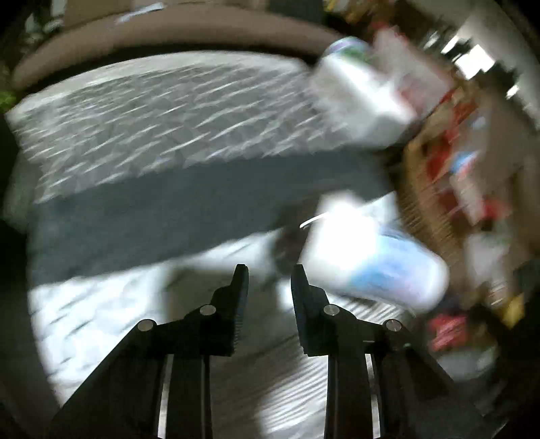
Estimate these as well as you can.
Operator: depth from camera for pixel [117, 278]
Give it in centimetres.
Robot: Around 13.1 centimetres.
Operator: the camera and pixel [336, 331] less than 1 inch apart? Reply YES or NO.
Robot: NO.
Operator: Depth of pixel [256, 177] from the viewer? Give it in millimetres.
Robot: Around 216 millimetres.
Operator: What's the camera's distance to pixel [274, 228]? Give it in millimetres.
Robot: Around 196 millimetres.
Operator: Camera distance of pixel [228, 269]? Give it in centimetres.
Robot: Around 16.6 centimetres.
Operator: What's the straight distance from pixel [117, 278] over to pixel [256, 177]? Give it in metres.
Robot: Around 0.166 metres.
